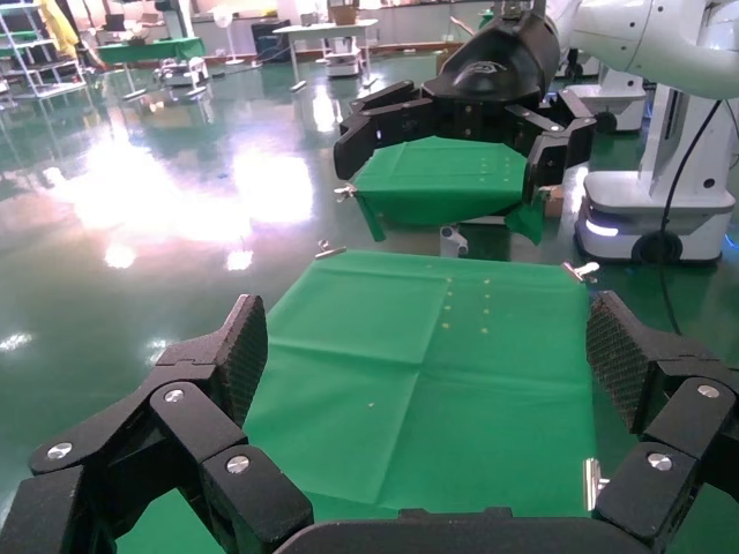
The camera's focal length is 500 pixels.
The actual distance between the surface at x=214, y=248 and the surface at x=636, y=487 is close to 225.4 cm.
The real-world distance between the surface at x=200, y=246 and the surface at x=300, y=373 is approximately 158.8 cm.
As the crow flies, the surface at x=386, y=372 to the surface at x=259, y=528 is 73.0 cm.
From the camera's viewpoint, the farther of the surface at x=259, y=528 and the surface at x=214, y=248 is the surface at x=214, y=248.
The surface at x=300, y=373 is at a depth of 79.7 cm.
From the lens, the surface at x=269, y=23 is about 570.3 cm away.
